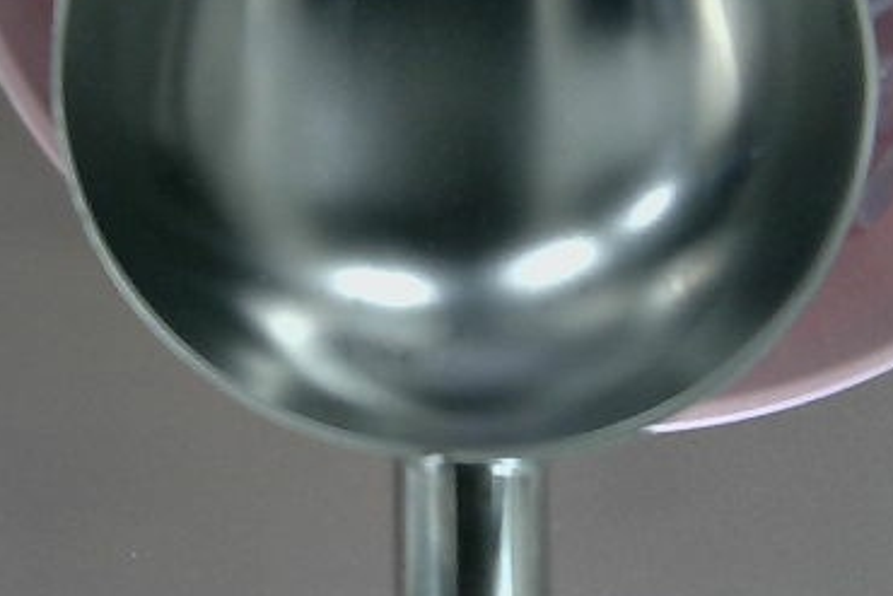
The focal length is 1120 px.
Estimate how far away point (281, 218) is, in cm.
14.3
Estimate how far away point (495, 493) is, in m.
0.12
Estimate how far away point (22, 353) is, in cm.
25.9
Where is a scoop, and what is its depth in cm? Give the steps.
Location: (464, 129)
Endpoints: (114, 275), (814, 275)
Size in pixels = 814 - 114 = 700 px
Physical size ≈ 8.2 cm
Depth = focal length * physical size / size in pixels = 1120 * 8.2 / 700 = 13.1 cm
